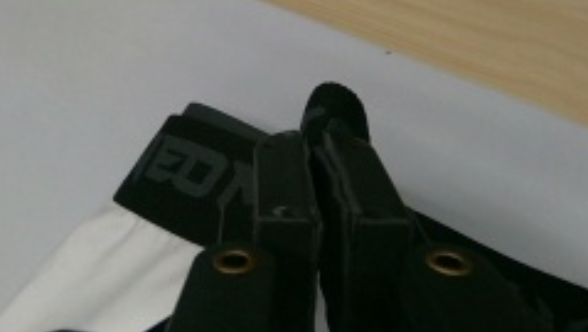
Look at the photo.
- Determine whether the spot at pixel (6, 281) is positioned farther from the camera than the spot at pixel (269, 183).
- yep
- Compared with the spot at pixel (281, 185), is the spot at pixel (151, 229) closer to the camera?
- nope
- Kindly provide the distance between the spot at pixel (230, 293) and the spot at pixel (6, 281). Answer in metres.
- 0.180 meters
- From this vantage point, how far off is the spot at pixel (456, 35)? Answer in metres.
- 0.270 meters
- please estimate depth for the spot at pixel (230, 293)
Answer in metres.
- 0.066 meters
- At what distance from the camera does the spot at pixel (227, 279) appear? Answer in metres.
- 0.069 meters
